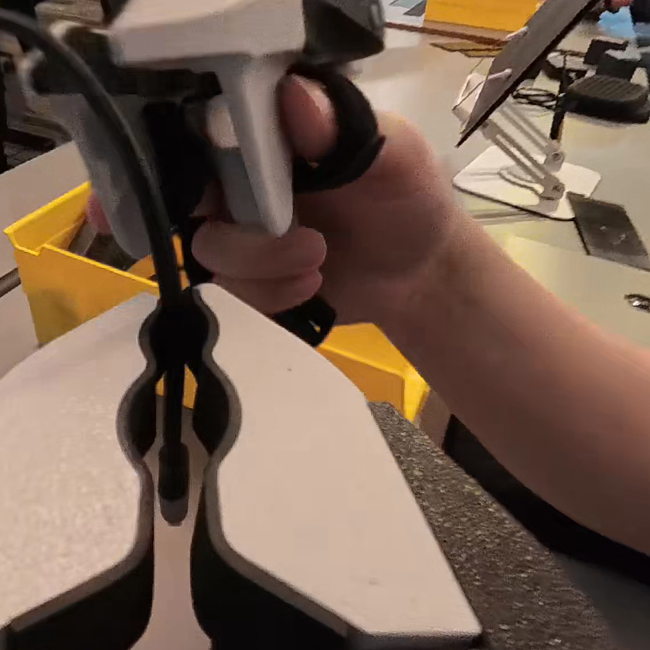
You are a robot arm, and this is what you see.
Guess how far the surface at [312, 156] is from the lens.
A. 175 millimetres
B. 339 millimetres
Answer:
A. 175 millimetres
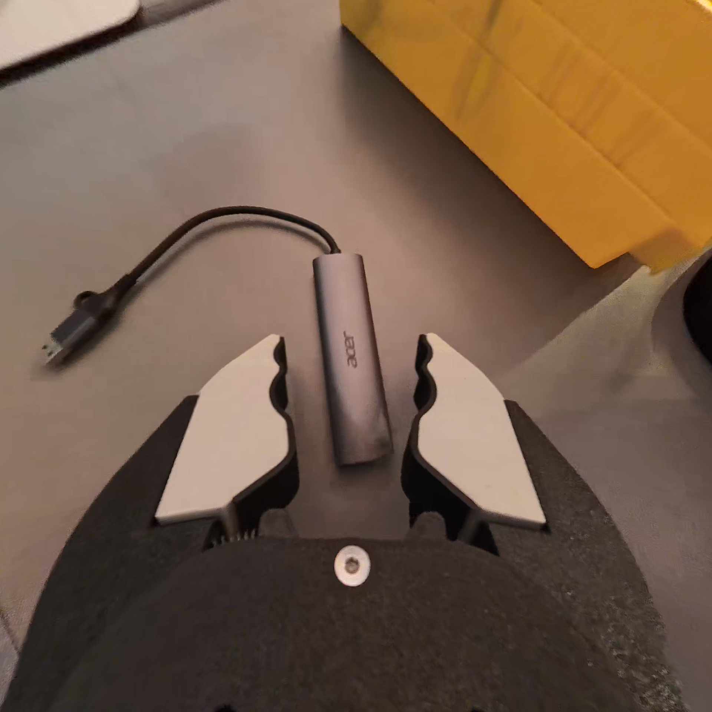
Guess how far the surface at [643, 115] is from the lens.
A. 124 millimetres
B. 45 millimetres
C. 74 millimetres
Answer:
A. 124 millimetres
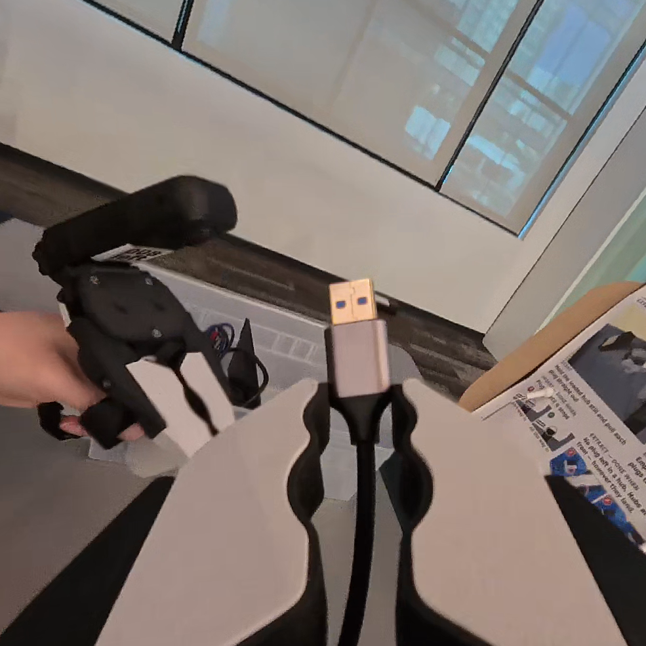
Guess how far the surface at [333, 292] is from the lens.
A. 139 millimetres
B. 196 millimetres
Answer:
A. 139 millimetres
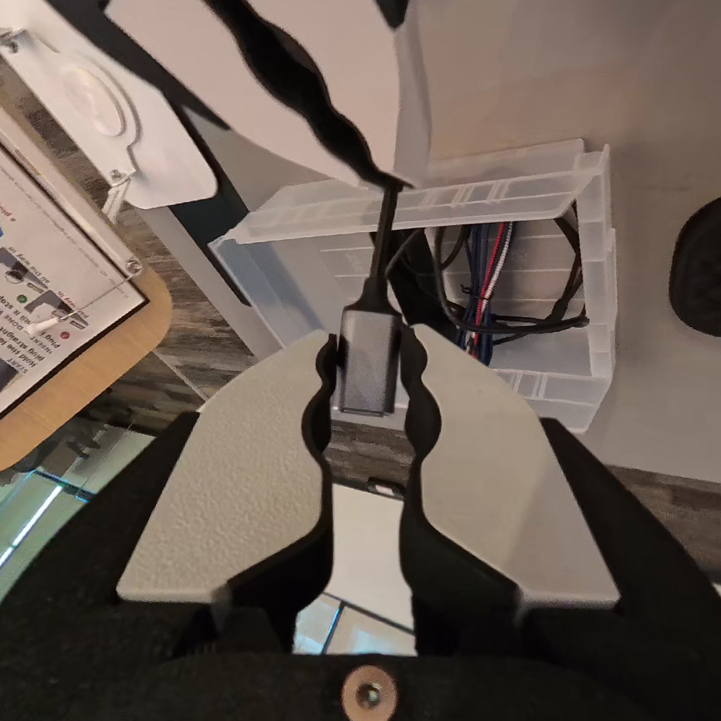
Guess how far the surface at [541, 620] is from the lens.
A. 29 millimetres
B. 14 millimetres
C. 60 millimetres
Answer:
C. 60 millimetres
